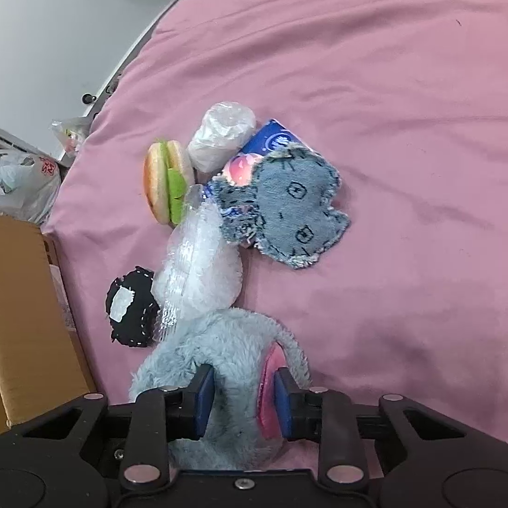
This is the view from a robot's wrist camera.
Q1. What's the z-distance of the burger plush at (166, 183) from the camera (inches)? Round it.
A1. around 8 in

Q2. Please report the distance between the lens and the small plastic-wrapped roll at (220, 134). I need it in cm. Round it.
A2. around 19 cm

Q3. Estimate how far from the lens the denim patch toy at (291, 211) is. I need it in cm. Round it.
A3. around 17 cm

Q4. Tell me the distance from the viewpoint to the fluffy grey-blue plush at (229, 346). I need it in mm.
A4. around 135 mm

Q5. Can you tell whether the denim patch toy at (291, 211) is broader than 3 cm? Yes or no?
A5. yes

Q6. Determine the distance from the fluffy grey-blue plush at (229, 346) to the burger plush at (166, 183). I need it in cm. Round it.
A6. around 12 cm

